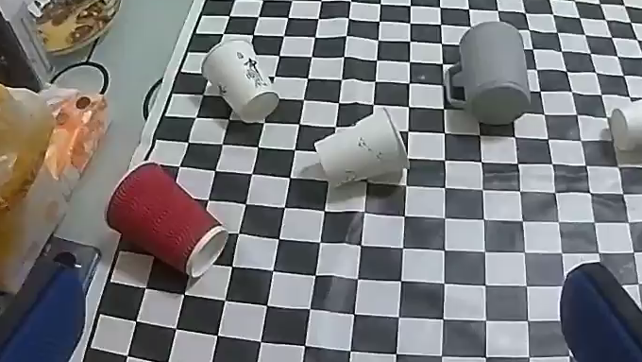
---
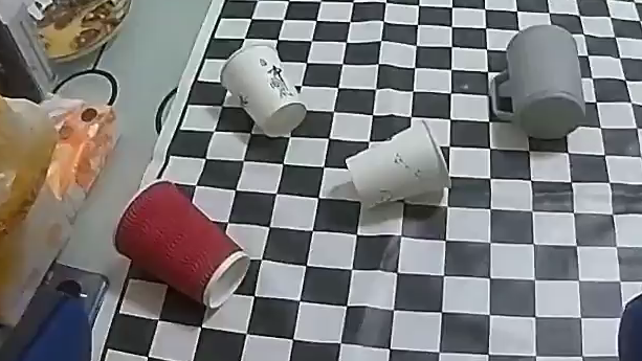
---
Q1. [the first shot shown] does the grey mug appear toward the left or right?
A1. right

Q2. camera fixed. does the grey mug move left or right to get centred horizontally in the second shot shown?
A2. left

